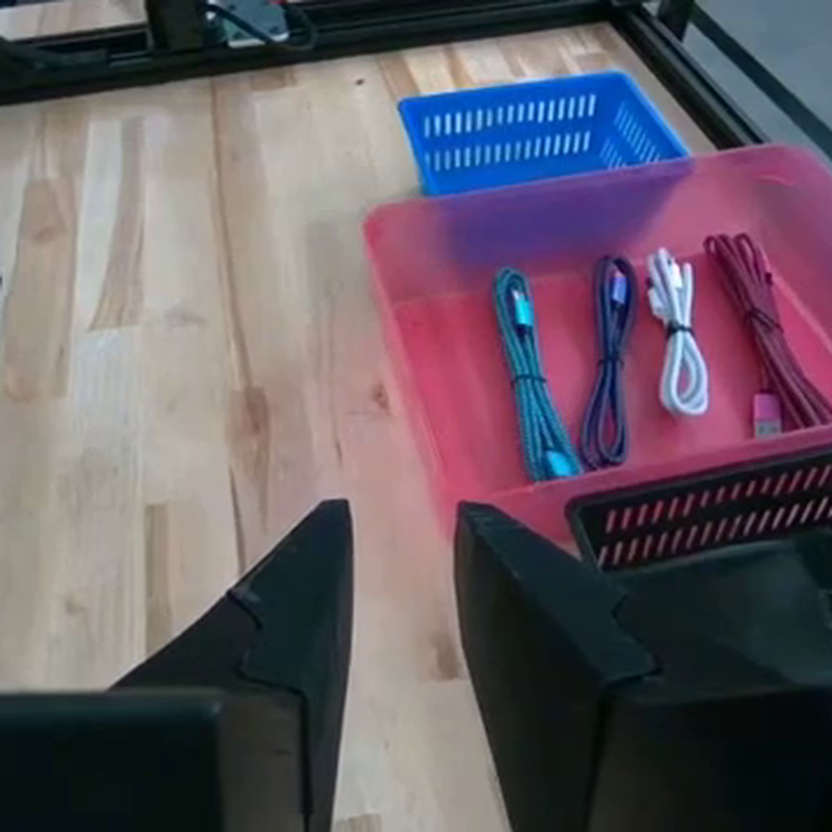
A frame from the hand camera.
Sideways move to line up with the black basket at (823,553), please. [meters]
I need to move sideways to line up with the black basket at (823,553), and the move is 0.203m to the right.

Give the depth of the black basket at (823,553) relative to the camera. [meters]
The camera sees the black basket at (823,553) at a depth of 0.334m.

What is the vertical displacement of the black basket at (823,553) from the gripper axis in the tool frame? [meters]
The up/down move of the end effector in its own frame that lines it up with the black basket at (823,553) is 0.120m down.

